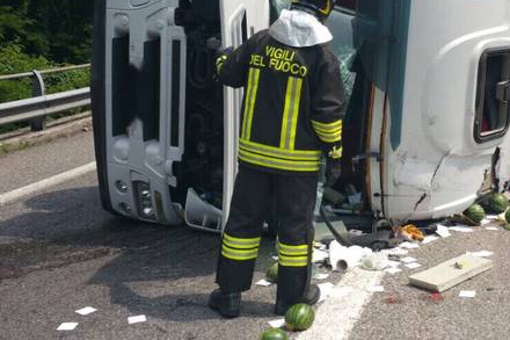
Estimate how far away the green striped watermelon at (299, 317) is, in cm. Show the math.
Edges: (284, 317), (315, 317)
Actual span ≈ 14.7 cm
Span in pixels = 315 - 284 = 31 px
Focal length ≈ 810 px
Distance = focal length × actual span / span in pixels = 810 × 14.7 / 31 = 384.1 cm
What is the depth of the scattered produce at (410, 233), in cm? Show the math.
Edges: (399, 230), (424, 235)
Actual span ≈ 16.5 cm
Span in pixels = √((424 - 399)² + (235 - 230)²) = 25 px
Distance = focal length × actual span / span in pixels = 810 × 16.5 / 25 = 534.6 cm
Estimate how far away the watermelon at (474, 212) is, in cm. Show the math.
Edges: (468, 207), (483, 220)
Actual span ≈ 13.6 cm
Span in pixels = √((483 - 468)² + (220 - 207)²) = 20 px
Distance = focal length × actual span / span in pixels = 810 × 13.6 / 20 = 550.8 cm
